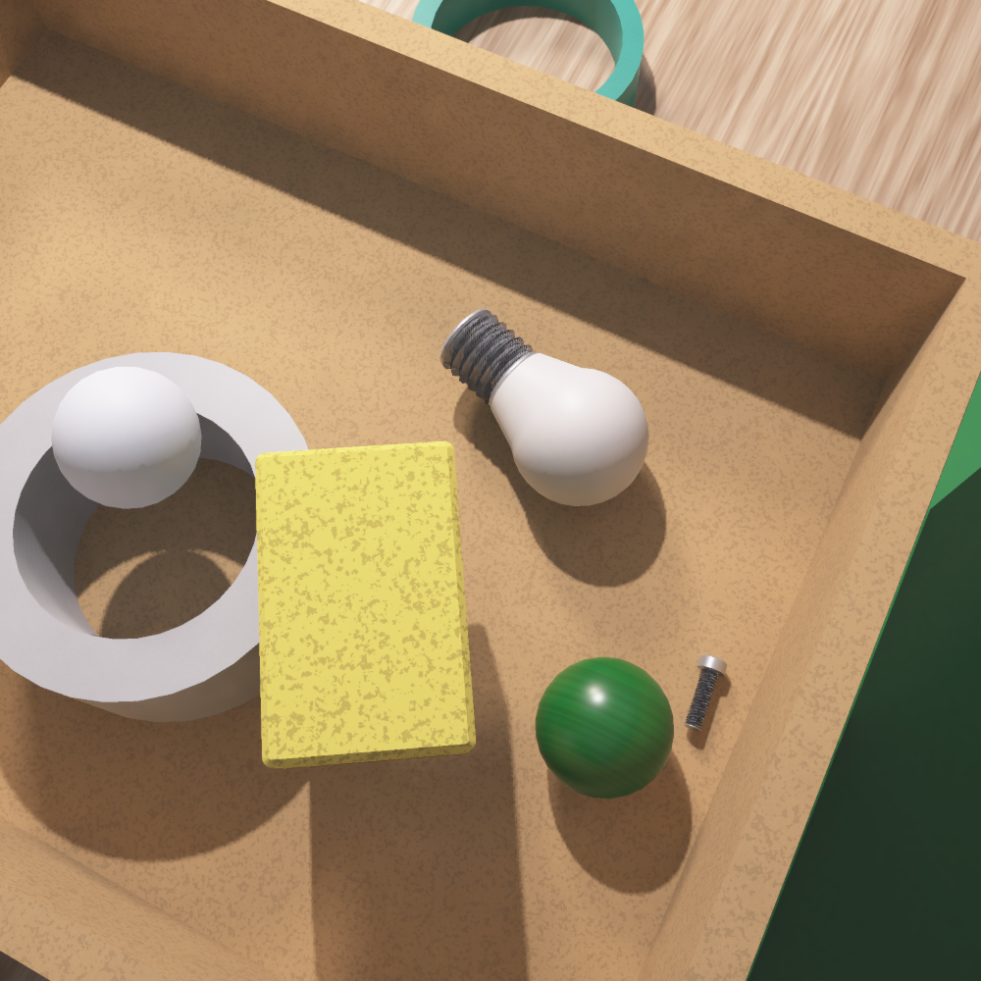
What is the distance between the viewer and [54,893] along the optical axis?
283mm

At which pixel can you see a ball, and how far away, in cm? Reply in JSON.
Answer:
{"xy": [126, 438], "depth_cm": 29.8}

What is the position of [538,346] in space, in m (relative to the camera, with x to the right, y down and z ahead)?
(0.018, -0.054, 0.394)

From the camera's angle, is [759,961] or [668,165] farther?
[759,961]

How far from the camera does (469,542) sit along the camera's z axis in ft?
1.210

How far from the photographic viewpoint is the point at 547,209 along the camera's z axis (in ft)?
1.284

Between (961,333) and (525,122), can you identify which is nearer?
(961,333)

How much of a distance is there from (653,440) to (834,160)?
14.5cm

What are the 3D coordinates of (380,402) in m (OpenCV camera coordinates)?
(-0.041, -0.032, 0.387)

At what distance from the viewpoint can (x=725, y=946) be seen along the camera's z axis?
0.849 ft

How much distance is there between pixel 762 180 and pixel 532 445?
0.110m

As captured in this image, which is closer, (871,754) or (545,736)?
(545,736)

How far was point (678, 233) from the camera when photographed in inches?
14.45

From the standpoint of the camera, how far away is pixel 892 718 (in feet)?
3.622

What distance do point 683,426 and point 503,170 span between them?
114 mm

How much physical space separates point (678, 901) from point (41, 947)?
176 mm

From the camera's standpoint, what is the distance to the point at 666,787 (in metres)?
0.341

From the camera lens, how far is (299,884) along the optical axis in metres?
0.333
